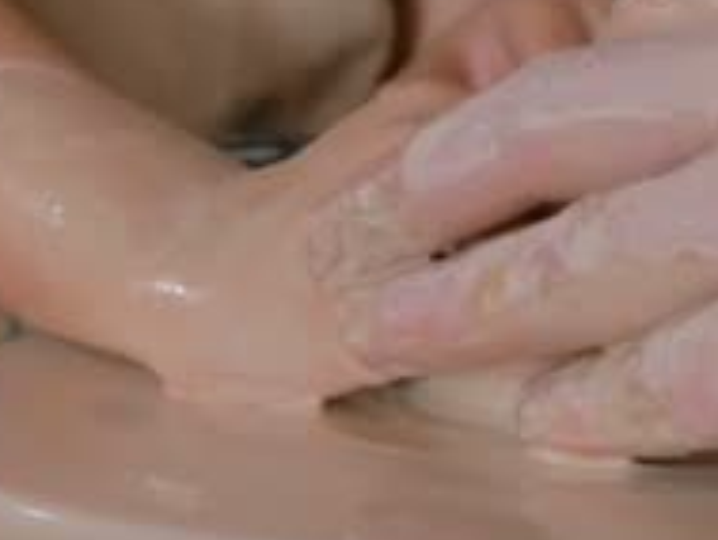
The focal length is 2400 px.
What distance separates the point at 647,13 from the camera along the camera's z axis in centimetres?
61

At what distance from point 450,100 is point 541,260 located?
0.13m

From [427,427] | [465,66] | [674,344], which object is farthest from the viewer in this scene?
[465,66]

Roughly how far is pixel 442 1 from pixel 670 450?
2.55 feet

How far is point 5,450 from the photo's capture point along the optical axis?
64 cm

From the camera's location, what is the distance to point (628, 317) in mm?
604

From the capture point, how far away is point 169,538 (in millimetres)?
564

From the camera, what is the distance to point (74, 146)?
0.74 m

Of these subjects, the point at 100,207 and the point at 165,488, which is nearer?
the point at 165,488

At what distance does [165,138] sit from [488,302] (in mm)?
168

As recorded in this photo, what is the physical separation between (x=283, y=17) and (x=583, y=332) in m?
0.66

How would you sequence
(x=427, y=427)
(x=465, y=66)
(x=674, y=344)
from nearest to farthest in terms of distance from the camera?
(x=674, y=344)
(x=427, y=427)
(x=465, y=66)

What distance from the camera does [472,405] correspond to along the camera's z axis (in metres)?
0.69

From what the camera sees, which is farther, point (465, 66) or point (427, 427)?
point (465, 66)

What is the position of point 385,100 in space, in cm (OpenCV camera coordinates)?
(1, -5, 73)

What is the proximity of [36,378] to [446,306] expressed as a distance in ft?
0.50

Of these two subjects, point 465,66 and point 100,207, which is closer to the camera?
point 100,207

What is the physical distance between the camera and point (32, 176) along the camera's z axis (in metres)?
0.73

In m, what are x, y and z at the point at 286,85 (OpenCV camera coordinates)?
(-0.04, -0.10, 1.26)

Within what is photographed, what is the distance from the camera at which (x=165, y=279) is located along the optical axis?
2.29 ft

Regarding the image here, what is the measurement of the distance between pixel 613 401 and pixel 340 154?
128 millimetres

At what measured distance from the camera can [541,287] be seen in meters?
0.60

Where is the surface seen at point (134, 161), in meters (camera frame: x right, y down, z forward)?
(-0.07, -0.03, 0.73)
